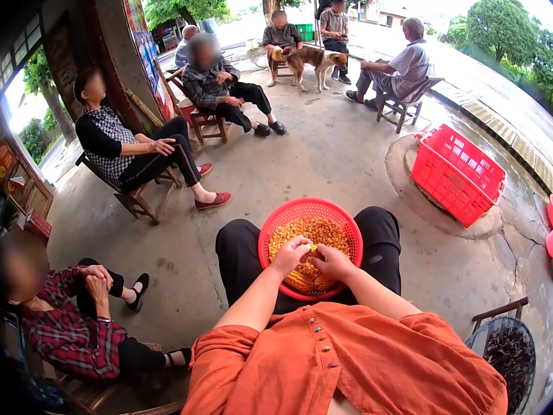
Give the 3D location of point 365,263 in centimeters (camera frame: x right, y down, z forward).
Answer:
(24.4, 15.7, 54.0)

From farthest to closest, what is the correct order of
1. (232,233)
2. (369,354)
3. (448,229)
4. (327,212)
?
(448,229)
(327,212)
(232,233)
(369,354)

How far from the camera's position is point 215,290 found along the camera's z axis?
99.6cm

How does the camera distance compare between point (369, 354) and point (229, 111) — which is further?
point (229, 111)

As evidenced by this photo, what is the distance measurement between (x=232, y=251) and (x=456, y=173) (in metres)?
1.203

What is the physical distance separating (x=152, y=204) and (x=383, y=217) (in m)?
1.512

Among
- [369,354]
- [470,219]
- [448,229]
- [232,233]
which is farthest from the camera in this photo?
[448,229]

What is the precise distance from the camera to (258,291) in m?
0.466

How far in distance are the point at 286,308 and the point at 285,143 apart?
137.1cm

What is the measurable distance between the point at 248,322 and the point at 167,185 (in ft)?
4.349

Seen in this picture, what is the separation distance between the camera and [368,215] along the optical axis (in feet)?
2.038

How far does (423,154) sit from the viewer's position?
3.359 feet

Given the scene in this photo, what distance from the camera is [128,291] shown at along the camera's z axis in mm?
857

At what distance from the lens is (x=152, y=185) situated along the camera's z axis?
154.1 centimetres

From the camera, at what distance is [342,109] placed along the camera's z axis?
6.511 ft

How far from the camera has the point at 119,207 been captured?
56.53 inches

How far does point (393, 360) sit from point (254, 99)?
1.646m

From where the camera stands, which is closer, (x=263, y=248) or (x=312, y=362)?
(x=312, y=362)

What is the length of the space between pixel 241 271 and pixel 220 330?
0.206 metres

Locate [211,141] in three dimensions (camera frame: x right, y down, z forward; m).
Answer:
(-0.589, -0.583, 1.772)

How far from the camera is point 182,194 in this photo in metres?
1.414

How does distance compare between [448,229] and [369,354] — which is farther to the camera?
[448,229]

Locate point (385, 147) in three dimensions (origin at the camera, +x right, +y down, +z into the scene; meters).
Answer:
(0.899, -0.500, 1.555)
